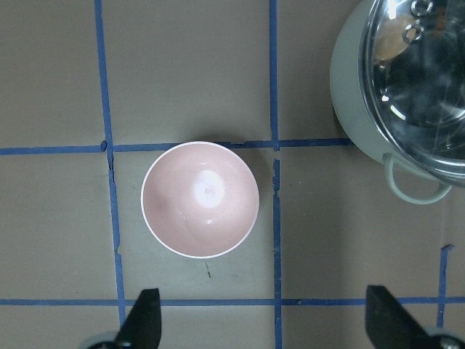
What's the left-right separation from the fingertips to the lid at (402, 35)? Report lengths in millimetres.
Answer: 157 millimetres right, more or less.
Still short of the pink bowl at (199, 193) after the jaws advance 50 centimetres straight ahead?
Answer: No.
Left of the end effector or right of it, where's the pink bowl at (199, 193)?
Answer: Looks like left.
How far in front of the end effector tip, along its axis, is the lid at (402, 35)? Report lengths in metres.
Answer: 0.195 metres in the pointing direction.
